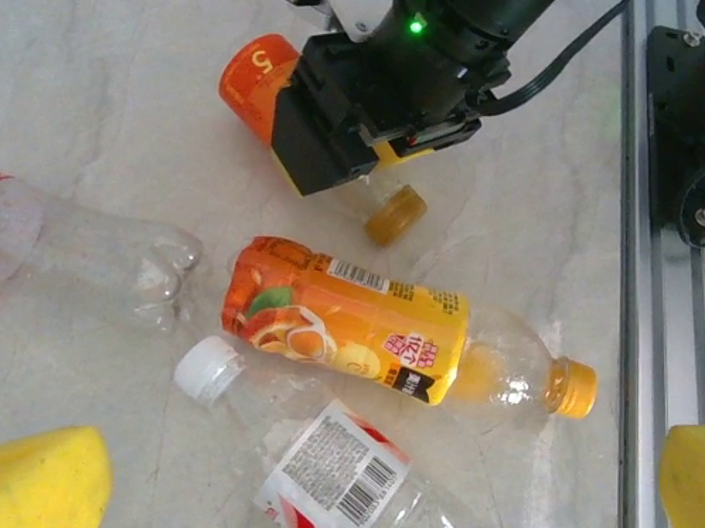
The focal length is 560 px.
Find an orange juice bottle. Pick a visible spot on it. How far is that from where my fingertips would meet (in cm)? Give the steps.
Where the fingertips would meet: pixel (384, 457), depth ≈ 9.3 cm
Orange juice bottle: pixel (297, 302), depth ≈ 28.0 cm
Ahead = object depth − fingertip depth = 28.0 − 9.3 = 18.7 cm
Right of the fingertips ≈ -4.2 cm
Down from the fingertips ≈ -0.7 cm
Distance = √(ahead² + right² + down²) = √(18.7² + (-4.2)² + (-0.7)²) = 19.2 cm
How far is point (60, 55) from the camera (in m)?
0.403
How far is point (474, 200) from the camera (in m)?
0.390
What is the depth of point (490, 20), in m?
0.230
